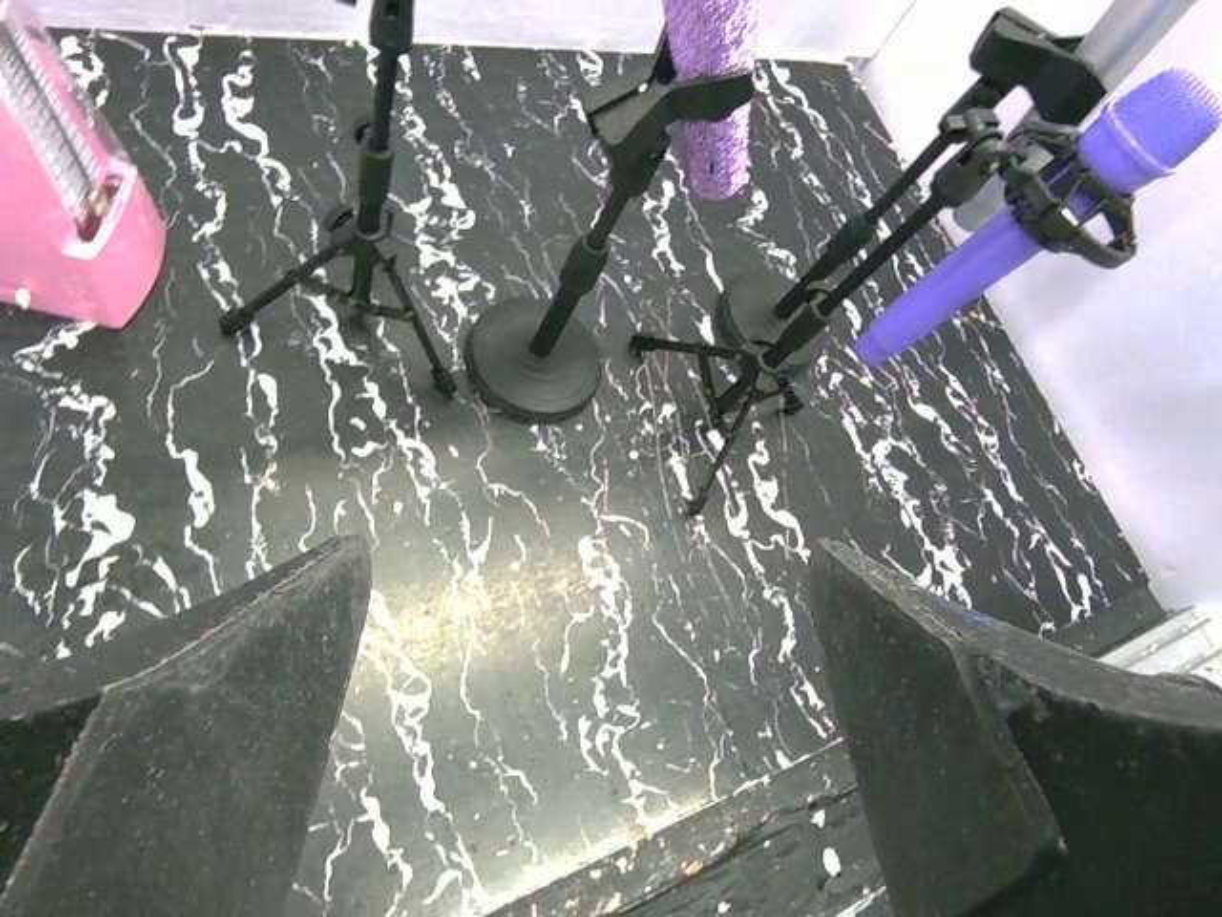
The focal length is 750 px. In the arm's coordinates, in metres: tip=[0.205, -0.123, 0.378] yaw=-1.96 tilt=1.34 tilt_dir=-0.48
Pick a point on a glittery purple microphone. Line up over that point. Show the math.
Glittery purple microphone: at (711, 33)
Where the gripper would land: (382, 738)
Offset right in the picture ~ 0.079 m
Offset up in the picture ~ 0.279 m
Picture right, in the arm's axes = (cos(yaw), sin(yaw)) = (cos(-1.96), sin(-1.96)) = (-0.379, -0.925)
Picture up, in the arm's axes = (-sin(yaw), cos(yaw)) = (0.925, -0.379)
Move = offset right * picture right + offset up * picture up = 0.079 * (-0.379, -0.925) + 0.279 * (0.925, -0.379) = (0.228, -0.179) m
Goal = tip + move = (0.205, -0.123) + (0.228, -0.179) = (0.433, -0.302) m
Length of the move = sqrt(0.228**2 + (-0.179)**2) = 0.290 m
Lined up to begin with (within 0.02 m)? 0.290 >= 0.02, so no
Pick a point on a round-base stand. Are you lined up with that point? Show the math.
Round-base stand: at (531, 390)
Where the gripper would land: (382, 738)
Offset right in the picture ~ 0.079 m
Offset up in the picture ~ 0.255 m
Picture right, in the arm's axes = (cos(yaw), sin(yaw)) = (cos(-1.96), sin(-1.96)) = (-0.379, -0.925)
Picture up, in the arm's axes = (-sin(yaw), cos(yaw)) = (0.925, -0.379)
Move = offset right * picture right + offset up * picture up = 0.079 * (-0.379, -0.925) + 0.255 * (0.925, -0.379) = (0.206, -0.170) m
Goal = tip + move = (0.205, -0.123) + (0.206, -0.170) = (0.411, -0.293) m
Length of the move = sqrt(0.206**2 + (-0.170)**2) = 0.267 m
Lined up (within 0.02 m)? 0.267 >= 0.02, so no
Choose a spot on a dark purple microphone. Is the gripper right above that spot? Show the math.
Dark purple microphone: at (1156, 125)
Where the gripper would land: (382, 738)
Offset right in the picture ~ 0.306 m
Offset up in the picture ~ 0.267 m
Picture right, in the arm's axes = (cos(yaw), sin(yaw)) = (cos(-1.96), sin(-1.96)) = (-0.379, -0.925)
Picture up, in the arm's axes = (-sin(yaw), cos(yaw)) = (0.925, -0.379)
Move = offset right * picture right + offset up * picture up = 0.306 * (-0.379, -0.925) + 0.267 * (0.925, -0.379) = (0.131, -0.384) m
Goal = tip + move = (0.205, -0.123) + (0.131, -0.384) = (0.336, -0.507) m
Length of the move = sqrt(0.131**2 + (-0.384)**2) = 0.406 m
Lined up (within 0.02 m)? 0.406 >= 0.02, so no
